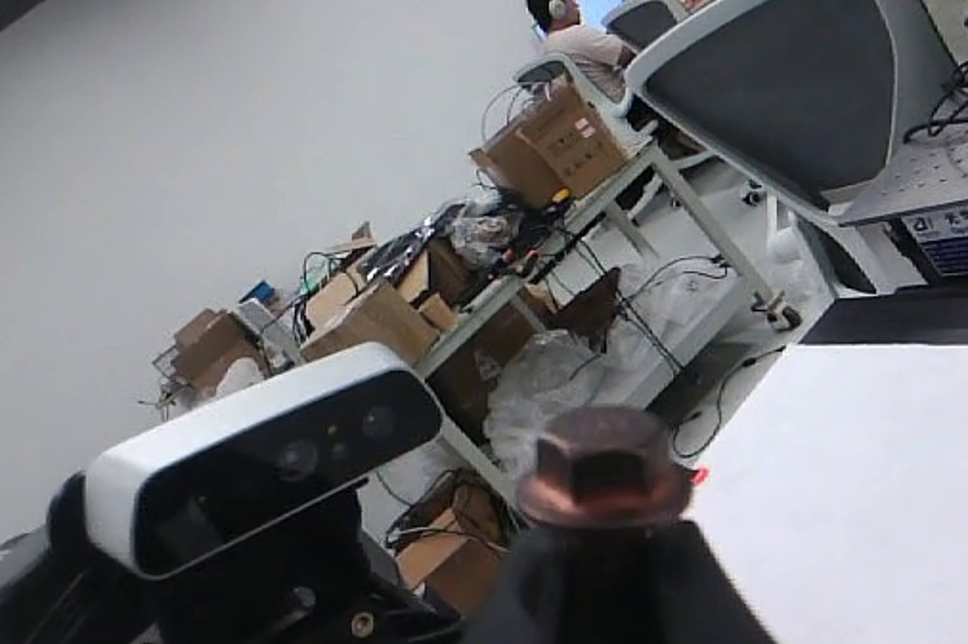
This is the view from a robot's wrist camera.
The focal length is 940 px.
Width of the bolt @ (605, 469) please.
0.6 inches

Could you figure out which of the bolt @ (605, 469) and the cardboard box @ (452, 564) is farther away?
The cardboard box

